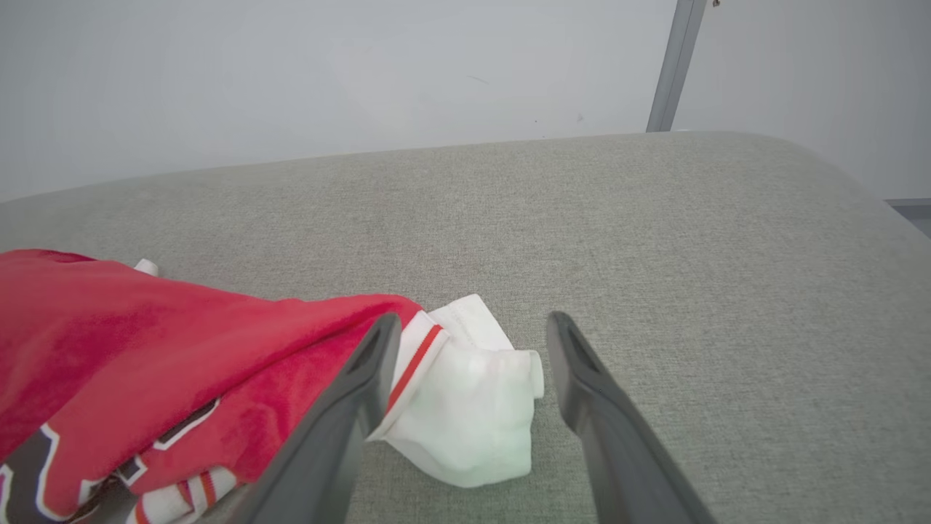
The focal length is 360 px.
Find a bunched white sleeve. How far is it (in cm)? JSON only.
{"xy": [473, 415], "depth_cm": 15.0}
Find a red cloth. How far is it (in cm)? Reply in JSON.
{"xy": [254, 415], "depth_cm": 13.3}
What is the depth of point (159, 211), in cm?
33.3
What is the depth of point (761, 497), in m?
0.144
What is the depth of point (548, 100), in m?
0.529
